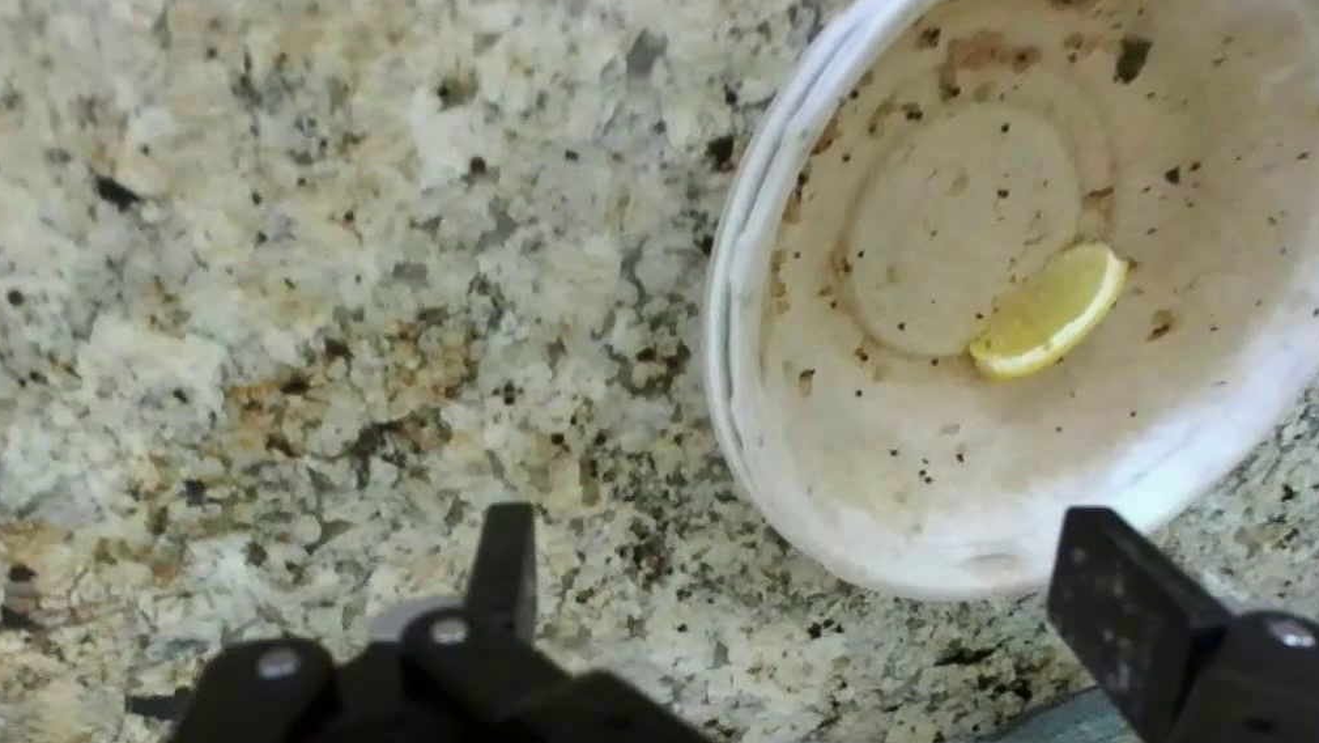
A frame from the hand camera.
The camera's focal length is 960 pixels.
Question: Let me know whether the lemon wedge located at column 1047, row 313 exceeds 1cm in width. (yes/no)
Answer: Yes.

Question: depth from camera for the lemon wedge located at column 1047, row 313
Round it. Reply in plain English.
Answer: 32cm.

